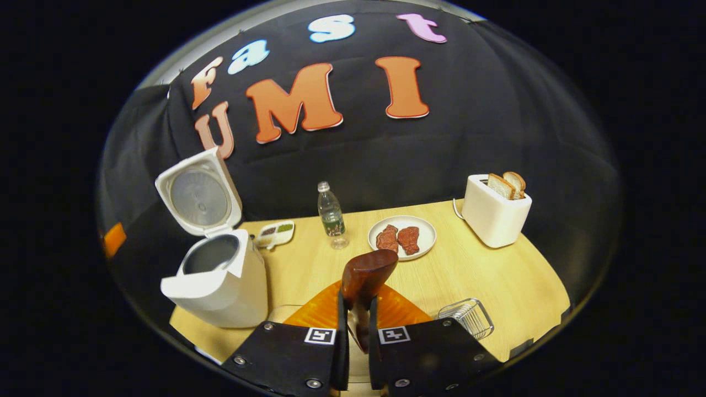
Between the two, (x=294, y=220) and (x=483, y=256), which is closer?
(x=483, y=256)

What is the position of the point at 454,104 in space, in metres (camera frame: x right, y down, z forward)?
(0.374, -0.411, 0.478)

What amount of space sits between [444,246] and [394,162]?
1.225ft

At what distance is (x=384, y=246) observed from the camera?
18.40 inches

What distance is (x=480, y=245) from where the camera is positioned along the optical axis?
0.39m

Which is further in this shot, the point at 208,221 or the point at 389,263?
the point at 208,221

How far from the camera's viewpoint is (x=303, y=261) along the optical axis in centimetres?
48.8

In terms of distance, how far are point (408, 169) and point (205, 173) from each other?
0.65 metres

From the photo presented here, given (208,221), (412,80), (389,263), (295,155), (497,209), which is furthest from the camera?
(295,155)

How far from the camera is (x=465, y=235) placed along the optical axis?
1.459ft

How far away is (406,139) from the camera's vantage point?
57.3 cm

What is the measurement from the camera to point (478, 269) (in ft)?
1.04

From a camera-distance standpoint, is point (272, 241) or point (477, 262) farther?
point (272, 241)

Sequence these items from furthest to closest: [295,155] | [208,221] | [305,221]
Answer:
[305,221] > [295,155] > [208,221]

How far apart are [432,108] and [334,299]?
0.67 m

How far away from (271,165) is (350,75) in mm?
498

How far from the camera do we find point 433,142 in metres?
0.57

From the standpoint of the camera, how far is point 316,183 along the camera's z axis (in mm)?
688

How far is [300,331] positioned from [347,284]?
0.04m

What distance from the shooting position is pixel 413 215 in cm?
62.2

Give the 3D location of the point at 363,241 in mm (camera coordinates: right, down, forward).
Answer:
(29, 138, 536)

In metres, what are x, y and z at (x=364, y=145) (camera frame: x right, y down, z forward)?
(0.039, -0.227, 0.598)

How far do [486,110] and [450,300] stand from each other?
0.76 meters
